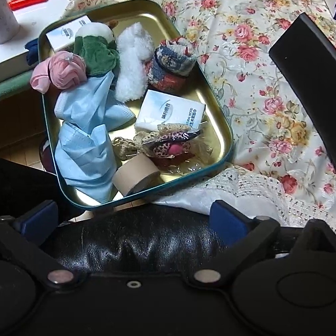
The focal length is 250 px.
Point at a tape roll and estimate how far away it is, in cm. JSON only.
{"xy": [136, 176], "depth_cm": 24.0}
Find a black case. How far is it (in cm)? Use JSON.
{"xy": [329, 91], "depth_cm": 19.5}
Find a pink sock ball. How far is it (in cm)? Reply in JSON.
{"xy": [63, 74], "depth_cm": 26.8}
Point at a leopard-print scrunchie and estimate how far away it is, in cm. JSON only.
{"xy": [168, 144], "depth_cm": 24.0}
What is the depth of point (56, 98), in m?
0.308
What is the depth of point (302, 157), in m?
0.227
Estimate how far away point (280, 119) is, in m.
0.241
